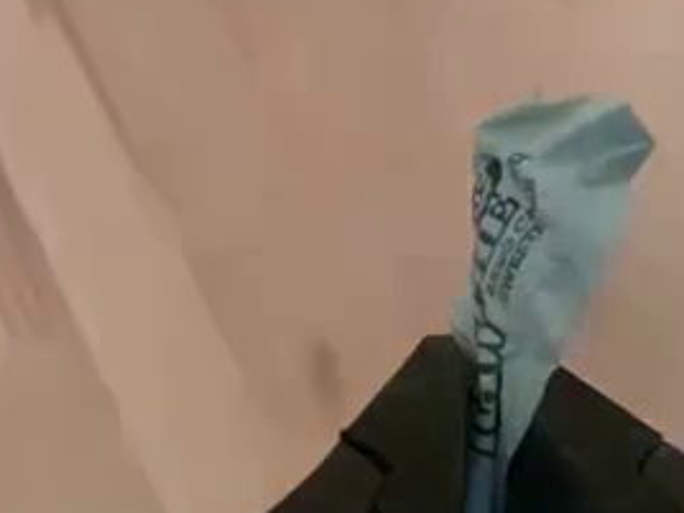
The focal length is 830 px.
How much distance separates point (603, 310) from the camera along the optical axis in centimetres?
23.3

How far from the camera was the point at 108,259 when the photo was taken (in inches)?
11.21

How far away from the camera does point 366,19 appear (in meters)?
0.254

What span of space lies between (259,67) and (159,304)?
8.5cm

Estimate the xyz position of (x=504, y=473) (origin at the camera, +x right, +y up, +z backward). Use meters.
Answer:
(0.018, -0.023, -0.089)

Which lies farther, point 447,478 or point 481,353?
point 481,353

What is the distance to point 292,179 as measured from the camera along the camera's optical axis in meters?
0.263

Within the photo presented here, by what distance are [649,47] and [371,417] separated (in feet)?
0.608

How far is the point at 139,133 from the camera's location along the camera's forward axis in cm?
28.1

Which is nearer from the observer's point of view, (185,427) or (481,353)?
(481,353)

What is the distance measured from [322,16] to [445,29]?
40 millimetres

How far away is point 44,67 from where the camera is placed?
0.292 m

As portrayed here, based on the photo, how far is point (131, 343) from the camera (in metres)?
0.282

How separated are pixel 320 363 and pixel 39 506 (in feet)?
0.382

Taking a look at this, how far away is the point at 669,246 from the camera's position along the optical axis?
227mm

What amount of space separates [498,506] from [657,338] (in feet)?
0.505

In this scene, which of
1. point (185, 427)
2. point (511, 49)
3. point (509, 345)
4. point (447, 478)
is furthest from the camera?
point (185, 427)

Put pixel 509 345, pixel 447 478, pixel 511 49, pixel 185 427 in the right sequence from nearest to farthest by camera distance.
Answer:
1. pixel 447 478
2. pixel 509 345
3. pixel 511 49
4. pixel 185 427

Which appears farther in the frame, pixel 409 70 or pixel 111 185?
pixel 111 185

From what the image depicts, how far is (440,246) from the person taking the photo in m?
0.248

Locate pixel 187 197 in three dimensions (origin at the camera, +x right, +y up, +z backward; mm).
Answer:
(-50, 19, -275)

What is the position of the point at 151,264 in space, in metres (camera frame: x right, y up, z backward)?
(-0.063, -0.002, -0.279)

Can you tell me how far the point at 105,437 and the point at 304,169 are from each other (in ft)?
0.375
